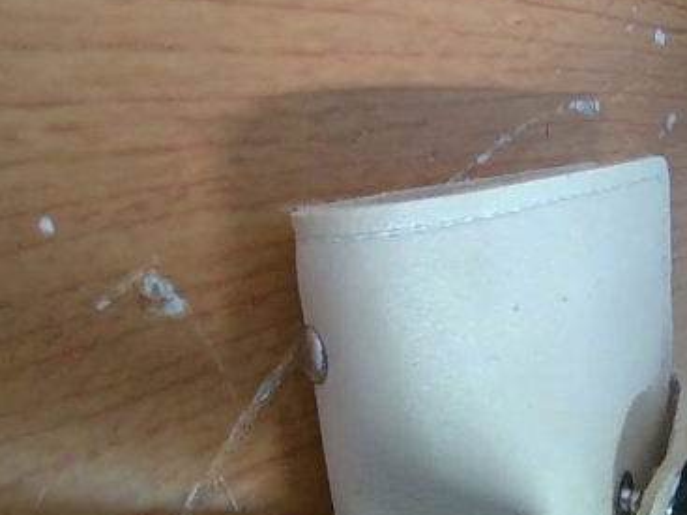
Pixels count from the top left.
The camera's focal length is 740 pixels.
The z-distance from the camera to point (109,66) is 78 millimetres.
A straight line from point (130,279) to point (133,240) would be 4 millimetres long.
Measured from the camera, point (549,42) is 128 millimetres away.
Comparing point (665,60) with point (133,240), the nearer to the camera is point (133,240).
